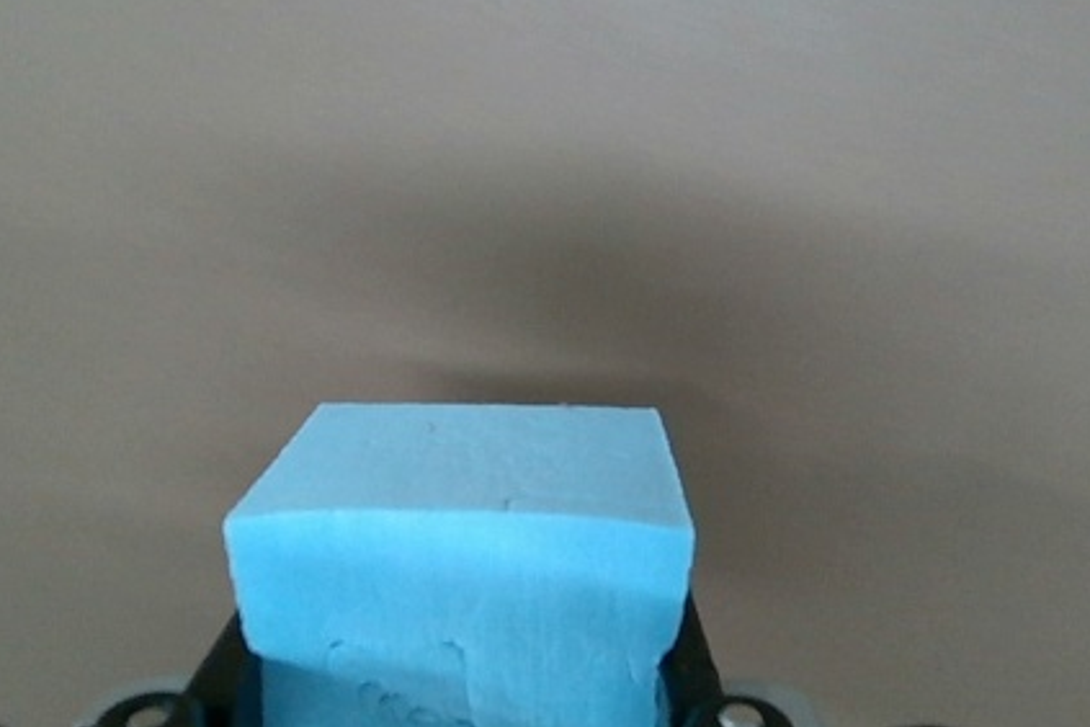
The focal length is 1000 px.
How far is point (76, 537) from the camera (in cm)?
28.3
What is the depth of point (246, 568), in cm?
12.8
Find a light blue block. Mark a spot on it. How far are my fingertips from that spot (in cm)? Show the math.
Where the fingertips would meet: pixel (471, 626), depth ≈ 16.4 cm
Light blue block: pixel (459, 573), depth ≈ 12.6 cm
Ahead = object depth - fingertip depth = 12.6 - 16.4 = -3.8 cm
Right of the fingertips ≈ 0.1 cm
Down from the fingertips ≈ -2.1 cm
Distance = sqrt(ahead^2 + right^2 + down^2) = sqrt((-3.8)^2 + 0.1^2 + (-2.1)^2) = 4.3 cm
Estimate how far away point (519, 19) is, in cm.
24.4
